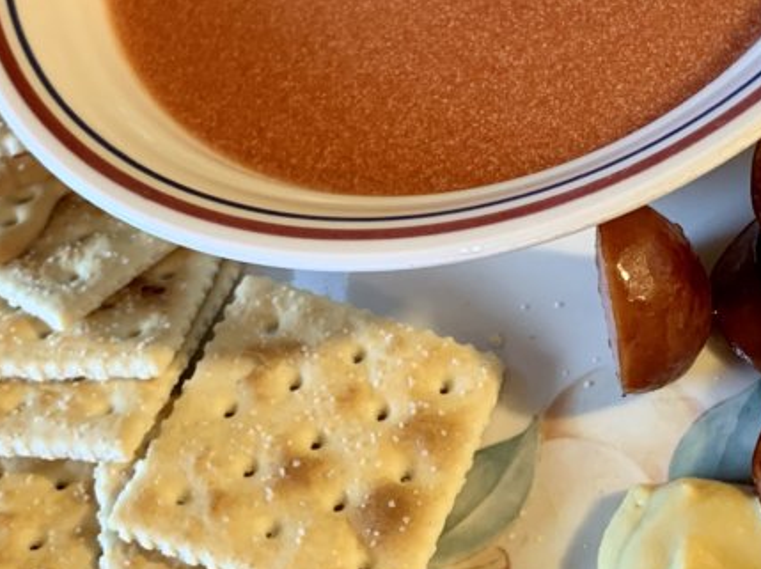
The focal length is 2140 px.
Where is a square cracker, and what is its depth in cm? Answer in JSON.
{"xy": [314, 458], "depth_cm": 33.3}
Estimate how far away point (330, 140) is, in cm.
32.1
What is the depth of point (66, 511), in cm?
34.2
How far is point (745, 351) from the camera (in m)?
0.33
